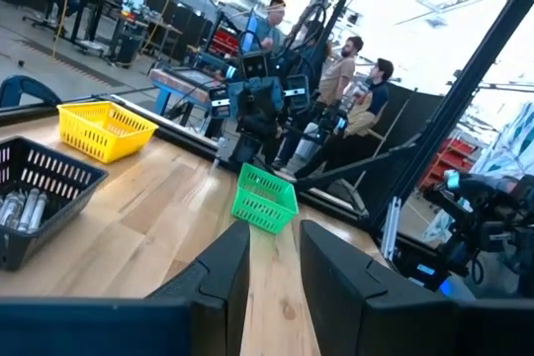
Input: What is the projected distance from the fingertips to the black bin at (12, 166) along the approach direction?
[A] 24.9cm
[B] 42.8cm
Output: A
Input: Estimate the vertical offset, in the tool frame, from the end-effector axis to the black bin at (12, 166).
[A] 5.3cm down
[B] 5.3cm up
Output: A
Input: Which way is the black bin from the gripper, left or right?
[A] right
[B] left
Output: B
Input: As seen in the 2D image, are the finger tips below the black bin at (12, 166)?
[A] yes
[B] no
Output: A
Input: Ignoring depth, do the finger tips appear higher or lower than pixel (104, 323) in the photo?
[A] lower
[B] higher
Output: B
